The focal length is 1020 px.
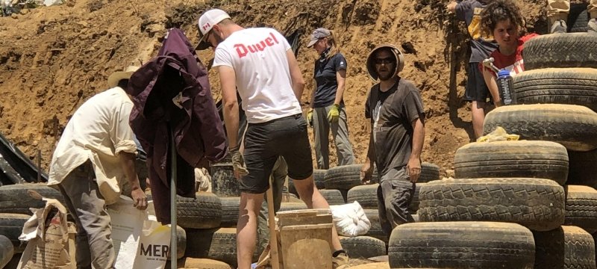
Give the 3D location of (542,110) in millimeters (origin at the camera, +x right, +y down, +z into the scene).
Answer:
(2088, -208, 8719)

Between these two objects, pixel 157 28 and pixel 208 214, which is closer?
pixel 208 214

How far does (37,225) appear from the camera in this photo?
923cm

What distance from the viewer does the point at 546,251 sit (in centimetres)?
822

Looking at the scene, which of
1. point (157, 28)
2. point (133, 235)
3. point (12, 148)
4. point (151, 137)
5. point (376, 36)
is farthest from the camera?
point (157, 28)

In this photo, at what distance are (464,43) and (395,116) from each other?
9.16 m

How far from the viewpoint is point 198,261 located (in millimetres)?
10297

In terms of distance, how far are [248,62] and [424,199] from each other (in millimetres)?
1796

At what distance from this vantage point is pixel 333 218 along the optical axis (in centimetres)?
888

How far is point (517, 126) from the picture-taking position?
871cm

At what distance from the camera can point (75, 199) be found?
344 inches

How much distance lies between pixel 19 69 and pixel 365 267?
786 inches

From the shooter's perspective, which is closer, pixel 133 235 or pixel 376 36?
pixel 133 235

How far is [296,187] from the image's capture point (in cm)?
816

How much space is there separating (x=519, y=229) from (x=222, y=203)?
3.99 meters

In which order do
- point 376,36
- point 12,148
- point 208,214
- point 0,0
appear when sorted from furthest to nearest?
point 0,0 > point 376,36 > point 12,148 > point 208,214

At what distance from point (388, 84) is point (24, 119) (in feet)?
58.9

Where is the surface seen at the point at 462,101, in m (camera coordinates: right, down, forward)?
(2.86, -0.58, 17.78)

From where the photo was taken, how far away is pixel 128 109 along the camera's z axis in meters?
8.59

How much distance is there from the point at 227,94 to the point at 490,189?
214 centimetres

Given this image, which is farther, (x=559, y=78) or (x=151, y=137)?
(x=559, y=78)

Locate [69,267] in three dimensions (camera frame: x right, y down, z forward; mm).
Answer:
(-2093, 1208, 9281)

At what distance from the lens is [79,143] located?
8672 millimetres
